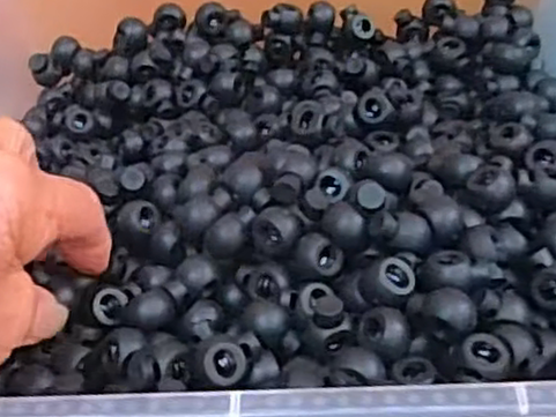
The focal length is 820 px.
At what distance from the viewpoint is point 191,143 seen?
37.1 centimetres

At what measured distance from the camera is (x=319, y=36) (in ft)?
1.469

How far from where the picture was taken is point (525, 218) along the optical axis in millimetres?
310

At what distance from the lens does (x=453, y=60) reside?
42.1cm

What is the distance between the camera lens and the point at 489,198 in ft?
0.992

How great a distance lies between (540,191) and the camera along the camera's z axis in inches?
12.20

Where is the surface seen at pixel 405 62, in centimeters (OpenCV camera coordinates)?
(6.7, -7.6, 43.3)

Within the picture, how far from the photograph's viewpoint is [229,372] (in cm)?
26.4

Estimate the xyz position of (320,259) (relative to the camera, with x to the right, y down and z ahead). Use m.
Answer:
(0.015, 0.018, 0.292)

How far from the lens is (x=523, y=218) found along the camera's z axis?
1.017ft

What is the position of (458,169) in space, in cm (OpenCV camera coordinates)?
(7.0, -1.5, 31.8)

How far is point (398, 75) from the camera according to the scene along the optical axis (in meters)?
0.429
